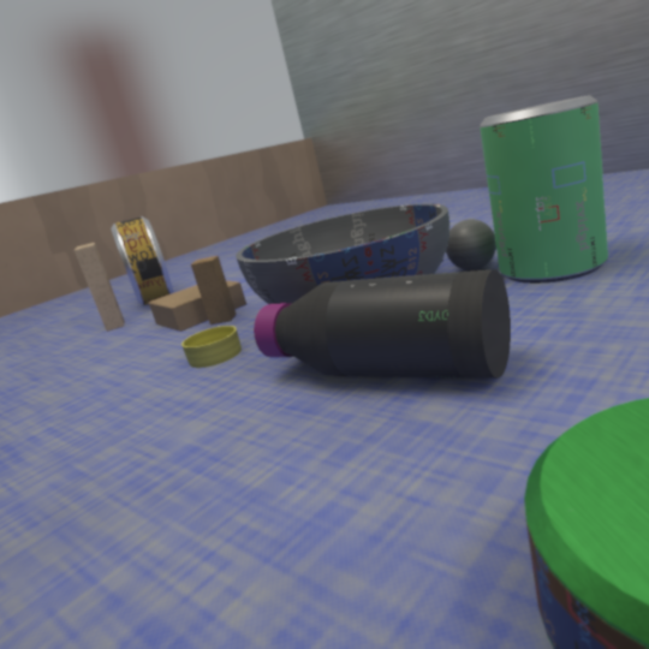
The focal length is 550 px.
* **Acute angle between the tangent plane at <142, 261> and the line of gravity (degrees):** 7°
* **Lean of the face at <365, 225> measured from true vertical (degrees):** 9°
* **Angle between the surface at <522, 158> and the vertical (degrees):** 0°
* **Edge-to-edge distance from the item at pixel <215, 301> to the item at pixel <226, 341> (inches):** 2.3 in
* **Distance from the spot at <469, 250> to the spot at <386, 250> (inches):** 4.4 in
